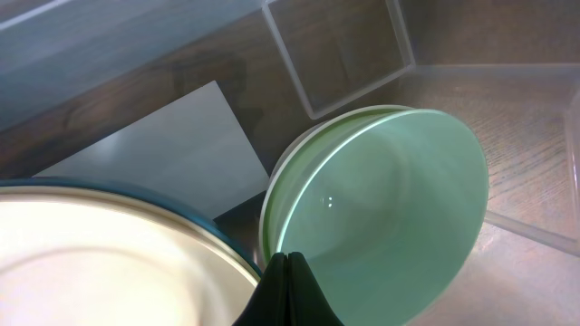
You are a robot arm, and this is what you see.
Pixel x=297, y=103 is how far from the camera? Reply in plain English. I'd estimate 18 cm.
distance camera pixel x=188, y=167
Reply in plain English. 17 cm or so.
how far apart pixel x=188, y=167 and pixel x=38, y=298
Reply in plain English. Close to 10 cm.
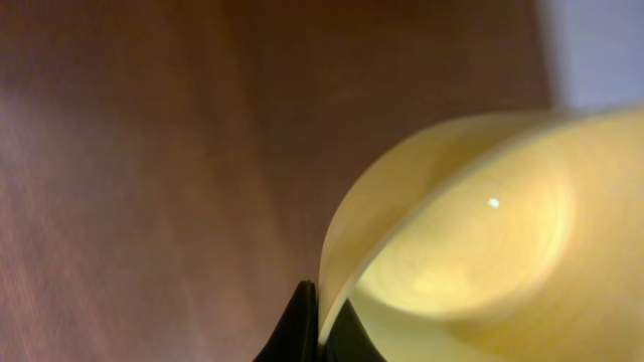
Pixel x=375, y=38 is how far from the camera? Reply in plain English. I'd estimate 36 cm.
distance camera pixel x=68, y=142
Reply in plain English. 27 cm or so.
how far apart pixel x=68, y=142 and pixel x=334, y=122
Reply in plain English. Close to 24 cm.
